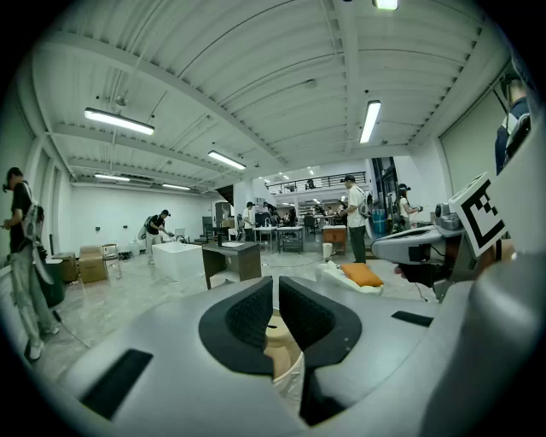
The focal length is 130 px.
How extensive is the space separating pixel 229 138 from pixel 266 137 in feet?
2.74

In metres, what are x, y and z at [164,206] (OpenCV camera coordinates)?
(-4.374, -0.326, 4.137)

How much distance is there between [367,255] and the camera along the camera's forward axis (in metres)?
2.69

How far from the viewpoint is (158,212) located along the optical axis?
3.92 metres

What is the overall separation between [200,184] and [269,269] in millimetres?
4312

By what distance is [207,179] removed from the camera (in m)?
4.54

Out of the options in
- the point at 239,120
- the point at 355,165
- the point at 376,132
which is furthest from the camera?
the point at 355,165

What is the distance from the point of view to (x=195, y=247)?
2.40 meters

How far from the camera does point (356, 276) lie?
4.369ft

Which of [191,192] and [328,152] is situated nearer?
[328,152]

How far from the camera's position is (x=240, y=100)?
152.2 centimetres

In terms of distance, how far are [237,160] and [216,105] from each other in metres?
2.11

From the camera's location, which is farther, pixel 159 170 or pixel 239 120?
pixel 159 170

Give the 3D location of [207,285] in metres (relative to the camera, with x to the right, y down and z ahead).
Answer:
(-1.094, 1.139, 1.791)

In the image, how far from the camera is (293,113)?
190.1cm

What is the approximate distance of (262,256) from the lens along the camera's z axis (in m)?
3.69

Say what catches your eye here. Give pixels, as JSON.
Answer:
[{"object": "beige block", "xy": [278, 345]}]

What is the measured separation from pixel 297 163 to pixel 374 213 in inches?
140.35
